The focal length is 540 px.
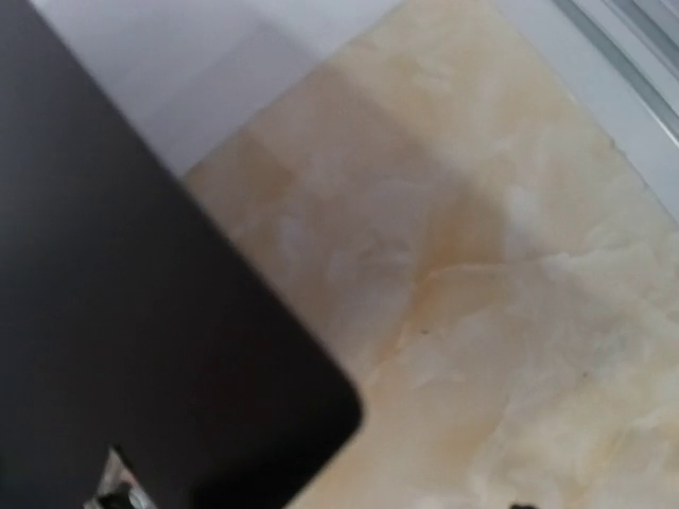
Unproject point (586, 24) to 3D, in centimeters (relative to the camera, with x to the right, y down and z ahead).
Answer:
(9.3, -8.5, 17.9)

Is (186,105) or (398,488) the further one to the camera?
(186,105)

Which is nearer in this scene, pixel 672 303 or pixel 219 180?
pixel 672 303

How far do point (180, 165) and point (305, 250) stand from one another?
0.069 metres

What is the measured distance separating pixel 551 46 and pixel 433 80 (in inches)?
1.79

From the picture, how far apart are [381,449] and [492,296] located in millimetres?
63

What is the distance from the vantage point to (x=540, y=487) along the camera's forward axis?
15.7 centimetres

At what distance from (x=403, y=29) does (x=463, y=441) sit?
15.3cm

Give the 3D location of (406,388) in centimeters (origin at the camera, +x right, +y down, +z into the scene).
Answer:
(2.4, 4.4, 17.6)

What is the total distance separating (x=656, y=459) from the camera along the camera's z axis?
147 mm

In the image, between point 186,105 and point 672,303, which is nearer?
point 672,303

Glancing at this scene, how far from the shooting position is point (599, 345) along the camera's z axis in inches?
6.28

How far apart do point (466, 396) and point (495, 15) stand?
14.0cm

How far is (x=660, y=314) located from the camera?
155mm

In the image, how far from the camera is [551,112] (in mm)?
178

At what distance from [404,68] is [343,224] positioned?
0.211ft

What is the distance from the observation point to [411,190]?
18.8 centimetres

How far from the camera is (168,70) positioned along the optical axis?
0.767 ft

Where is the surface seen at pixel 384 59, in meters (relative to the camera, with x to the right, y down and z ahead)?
(0.019, -0.075, 0.201)

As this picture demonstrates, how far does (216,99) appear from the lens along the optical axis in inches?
8.72

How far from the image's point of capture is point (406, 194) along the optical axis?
18.8 centimetres
